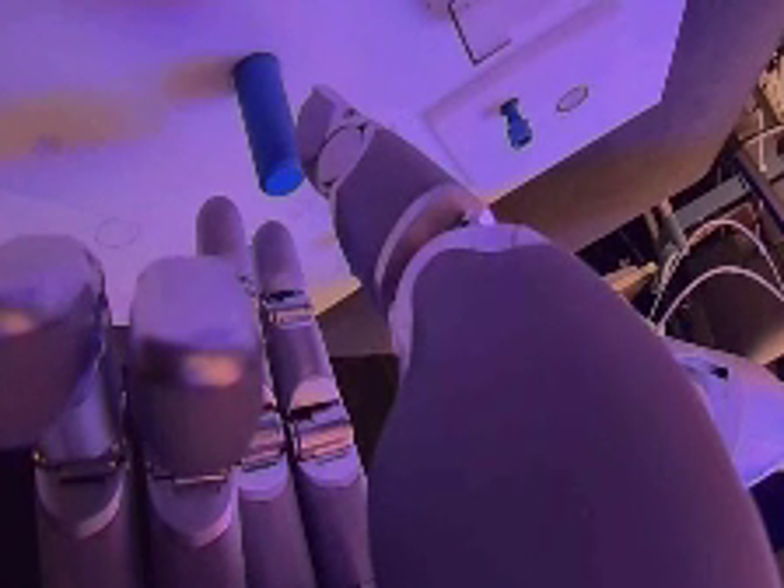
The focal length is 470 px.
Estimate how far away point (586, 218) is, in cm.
55.9
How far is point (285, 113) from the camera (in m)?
0.137
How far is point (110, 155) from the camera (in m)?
0.161
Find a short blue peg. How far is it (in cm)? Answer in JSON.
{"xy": [271, 120], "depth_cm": 13.4}
